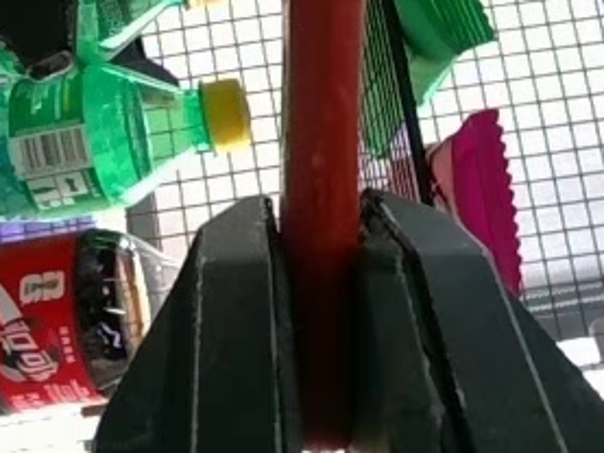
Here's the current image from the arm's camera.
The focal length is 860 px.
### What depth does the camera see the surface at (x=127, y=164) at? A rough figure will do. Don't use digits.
three hundred twenty-nine millimetres

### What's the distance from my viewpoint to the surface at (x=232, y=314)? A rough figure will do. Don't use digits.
seventy-four millimetres

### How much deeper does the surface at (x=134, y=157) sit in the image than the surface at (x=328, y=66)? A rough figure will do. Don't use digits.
two hundred fifty-one millimetres

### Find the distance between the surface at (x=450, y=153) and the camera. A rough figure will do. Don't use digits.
two hundred nine millimetres

